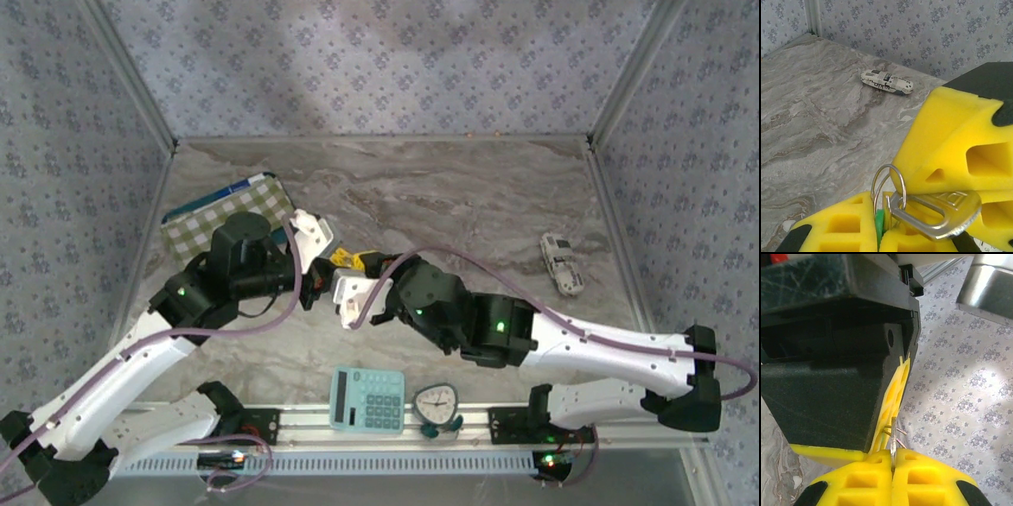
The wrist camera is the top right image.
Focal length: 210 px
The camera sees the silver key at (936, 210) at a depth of 6 cm.
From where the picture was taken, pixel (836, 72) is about 65 cm away.
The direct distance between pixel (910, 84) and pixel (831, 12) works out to 46 cm.
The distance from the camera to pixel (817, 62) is 67 cm.
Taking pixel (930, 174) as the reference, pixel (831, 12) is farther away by 72 cm.
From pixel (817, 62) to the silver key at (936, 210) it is 70 cm.
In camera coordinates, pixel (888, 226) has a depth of 6 cm.
